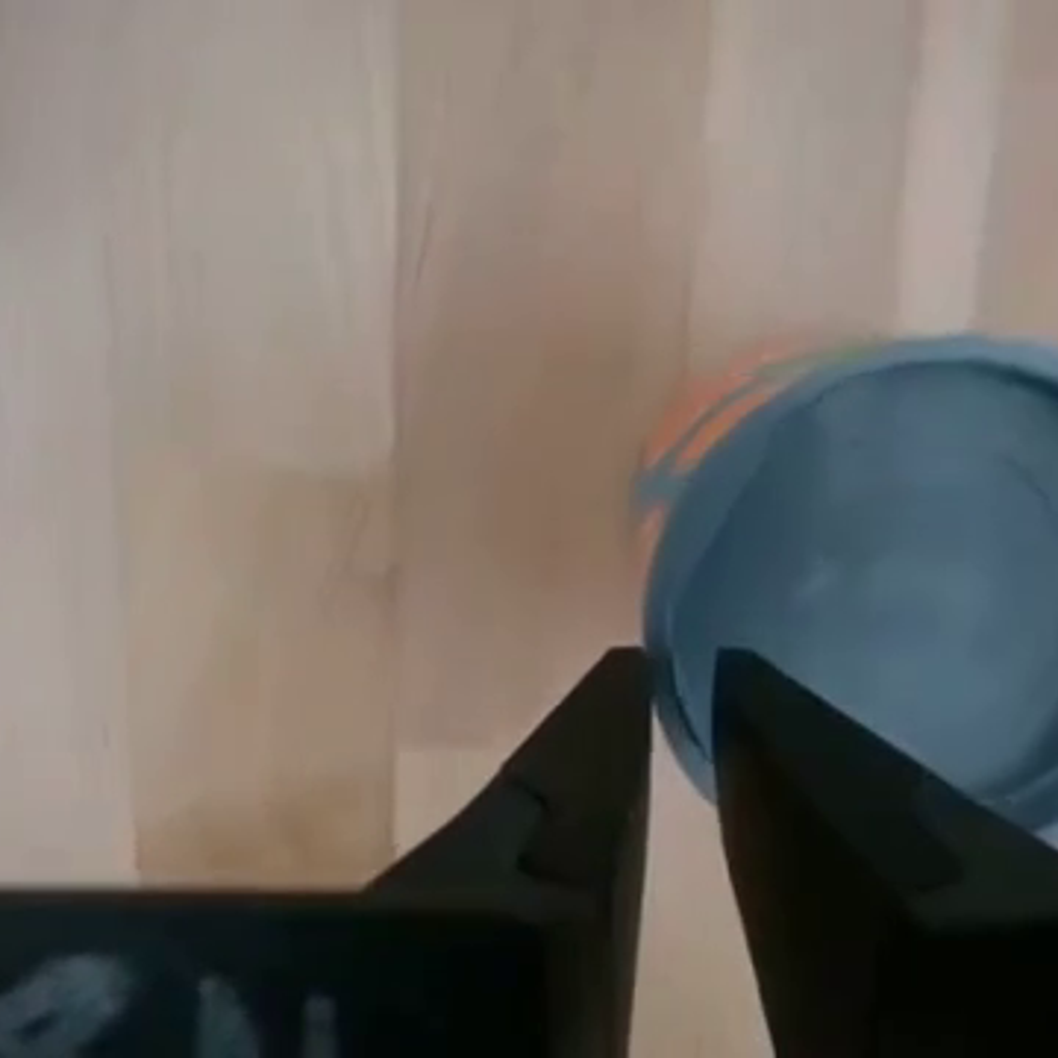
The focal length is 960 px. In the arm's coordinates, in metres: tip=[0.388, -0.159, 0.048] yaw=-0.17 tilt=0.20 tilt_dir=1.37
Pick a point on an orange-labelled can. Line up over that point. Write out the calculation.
Orange-labelled can: pixel (938, 589)
Spot straight below the gripper: (653, 590)
Error right in the picture ≈ 0.035 m
Error up in the picture ≈ 0.008 m
Picture right, in the arm's axes = (cos(yaw), sin(yaw)) = (cos(-0.17), sin(-0.17)) = (0.986, -0.169)
Picture up, in the arm's axes = (-sin(yaw), cos(yaw)) = (0.169, 0.986)
Move = error right × picture right + error up × picture up = 0.035 × (0.986, -0.169) + 0.008 × (0.169, 0.986) = (0.036, 0.002) m
Goal = tip + move = (0.388, -0.159) + (0.036, 0.002) = (0.424, -0.157) m
Length of the move = √(0.036² + 0.002²) = 0.036 m
Lined up to begin with (within 0.02 m)? 0.036 ≥ 0.02, so no
